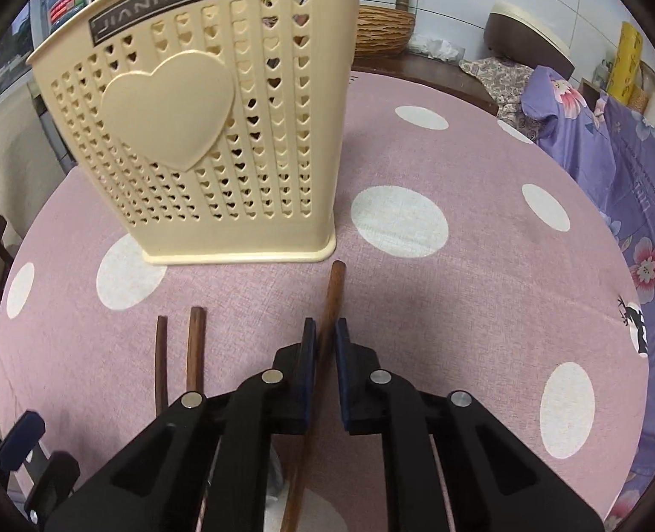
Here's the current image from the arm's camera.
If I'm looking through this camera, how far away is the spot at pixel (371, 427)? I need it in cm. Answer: 6.5cm
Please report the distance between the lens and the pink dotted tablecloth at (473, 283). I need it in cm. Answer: 14.7cm
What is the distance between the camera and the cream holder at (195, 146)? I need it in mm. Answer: 83mm
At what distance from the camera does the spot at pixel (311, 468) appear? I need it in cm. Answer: 9.0cm
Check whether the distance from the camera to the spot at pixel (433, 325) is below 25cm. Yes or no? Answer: Yes
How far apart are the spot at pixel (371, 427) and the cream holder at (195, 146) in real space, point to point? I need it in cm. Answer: 11.3cm
